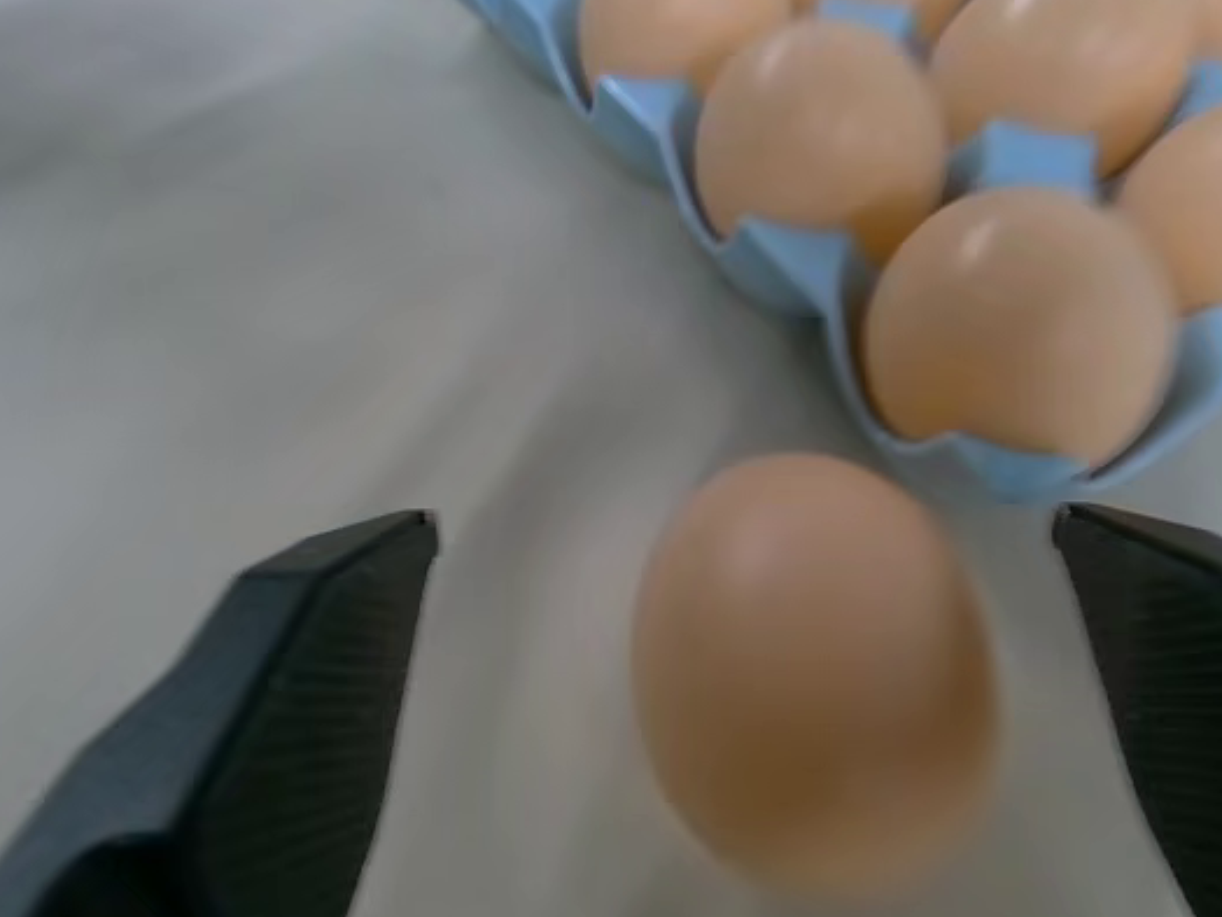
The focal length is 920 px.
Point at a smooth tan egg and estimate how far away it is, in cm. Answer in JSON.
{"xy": [1076, 45], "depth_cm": 16.0}
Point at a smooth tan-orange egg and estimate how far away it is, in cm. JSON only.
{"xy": [1020, 327], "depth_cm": 12.0}
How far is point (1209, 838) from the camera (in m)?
0.07
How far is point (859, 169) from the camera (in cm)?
14.9
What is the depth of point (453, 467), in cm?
15.6
